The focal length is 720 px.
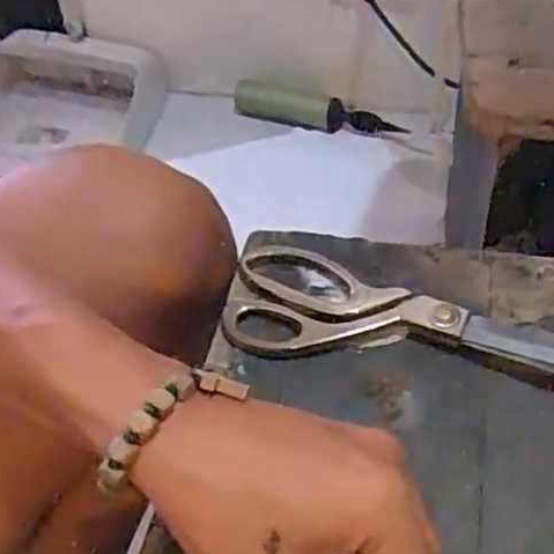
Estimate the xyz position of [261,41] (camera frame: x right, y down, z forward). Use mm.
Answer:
(-14, -375, 1205)

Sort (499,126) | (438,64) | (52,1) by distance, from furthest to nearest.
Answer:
(52,1)
(438,64)
(499,126)

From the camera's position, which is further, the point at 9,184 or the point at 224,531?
the point at 9,184

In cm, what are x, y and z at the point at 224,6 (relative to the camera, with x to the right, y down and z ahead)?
(-7.1, -42.0, 119.2)

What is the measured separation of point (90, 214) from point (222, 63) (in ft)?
2.96

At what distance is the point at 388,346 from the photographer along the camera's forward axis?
15.32 inches

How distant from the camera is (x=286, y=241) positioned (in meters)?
0.44

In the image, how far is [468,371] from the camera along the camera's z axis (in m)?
0.37

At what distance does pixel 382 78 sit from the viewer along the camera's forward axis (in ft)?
3.71

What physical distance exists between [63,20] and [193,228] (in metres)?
0.84

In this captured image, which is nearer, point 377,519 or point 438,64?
point 377,519

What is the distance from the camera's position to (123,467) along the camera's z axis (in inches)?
10.06

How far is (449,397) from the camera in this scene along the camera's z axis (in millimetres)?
365

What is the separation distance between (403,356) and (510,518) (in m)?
0.10

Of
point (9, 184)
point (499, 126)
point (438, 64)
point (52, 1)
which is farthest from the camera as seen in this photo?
point (52, 1)

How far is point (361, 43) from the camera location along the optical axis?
3.623 feet

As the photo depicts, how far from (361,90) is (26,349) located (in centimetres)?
97.9

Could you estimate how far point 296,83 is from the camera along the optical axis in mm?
1150

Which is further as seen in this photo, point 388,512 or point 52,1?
point 52,1

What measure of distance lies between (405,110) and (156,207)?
0.81 meters

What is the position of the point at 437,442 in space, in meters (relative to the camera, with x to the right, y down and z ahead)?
(0.081, 0.084, 0.349)

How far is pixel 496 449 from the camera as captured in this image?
346 mm

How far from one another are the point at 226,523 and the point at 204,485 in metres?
0.01
